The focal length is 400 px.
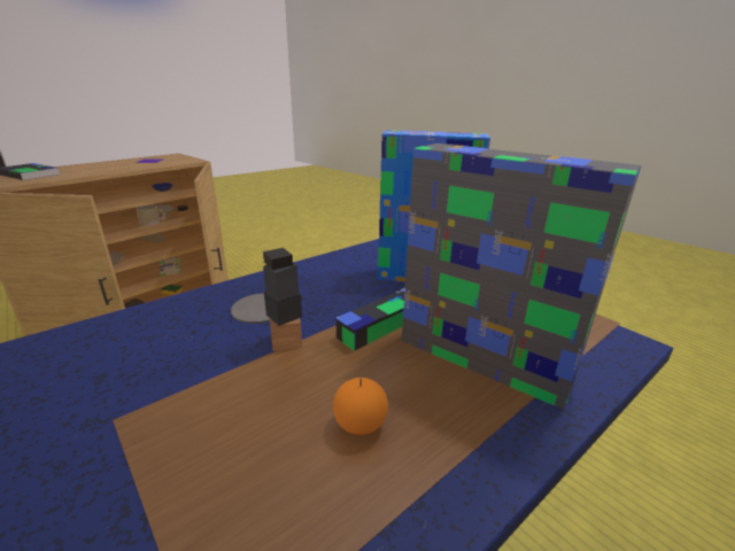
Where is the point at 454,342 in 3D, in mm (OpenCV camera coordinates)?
(120, 93, 551)

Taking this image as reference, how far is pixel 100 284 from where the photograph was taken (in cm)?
142.4

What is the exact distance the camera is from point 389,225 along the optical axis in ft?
2.45

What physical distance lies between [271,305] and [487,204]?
0.32m

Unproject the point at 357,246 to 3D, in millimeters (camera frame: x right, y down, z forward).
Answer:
(-24, -71, 963)

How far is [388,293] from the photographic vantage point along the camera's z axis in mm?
751

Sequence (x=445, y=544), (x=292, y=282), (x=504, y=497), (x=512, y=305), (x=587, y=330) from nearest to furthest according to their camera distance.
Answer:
(x=445, y=544), (x=504, y=497), (x=587, y=330), (x=512, y=305), (x=292, y=282)

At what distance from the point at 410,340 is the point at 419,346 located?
0.02 m

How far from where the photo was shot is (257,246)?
2.79 m

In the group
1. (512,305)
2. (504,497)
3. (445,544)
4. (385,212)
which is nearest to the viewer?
(445,544)

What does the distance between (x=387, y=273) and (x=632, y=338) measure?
42.3 cm

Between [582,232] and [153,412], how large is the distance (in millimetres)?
519

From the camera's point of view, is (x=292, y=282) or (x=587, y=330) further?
(x=292, y=282)

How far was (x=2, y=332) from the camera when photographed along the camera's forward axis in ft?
5.92

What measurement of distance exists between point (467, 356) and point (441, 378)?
48 millimetres

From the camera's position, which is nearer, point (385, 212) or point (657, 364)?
point (657, 364)

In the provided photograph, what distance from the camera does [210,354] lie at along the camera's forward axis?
1.892 feet

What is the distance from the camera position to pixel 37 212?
4.440ft

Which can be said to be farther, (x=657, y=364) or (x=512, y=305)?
(x=657, y=364)

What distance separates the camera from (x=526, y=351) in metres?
0.49

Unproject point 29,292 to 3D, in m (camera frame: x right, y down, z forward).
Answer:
(-1.265, 0.062, 1.493)

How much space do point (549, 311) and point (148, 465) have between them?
1.507 feet

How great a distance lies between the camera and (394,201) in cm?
72.5
